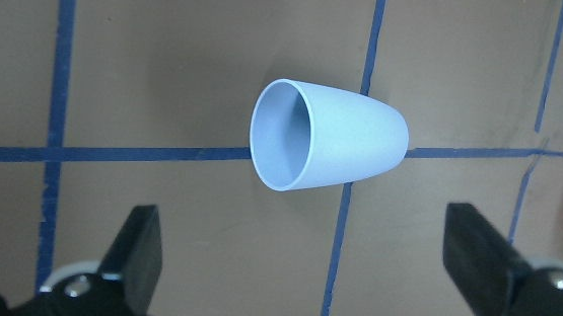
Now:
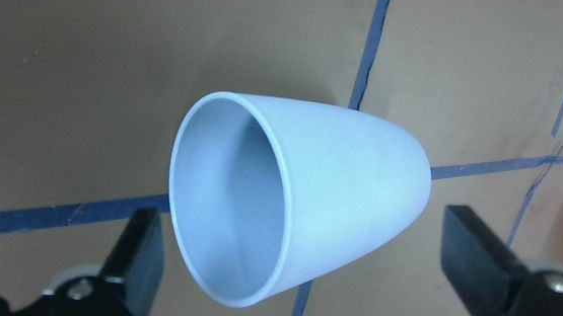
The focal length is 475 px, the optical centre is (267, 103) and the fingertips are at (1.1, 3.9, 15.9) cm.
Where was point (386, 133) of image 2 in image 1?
[381, 110]
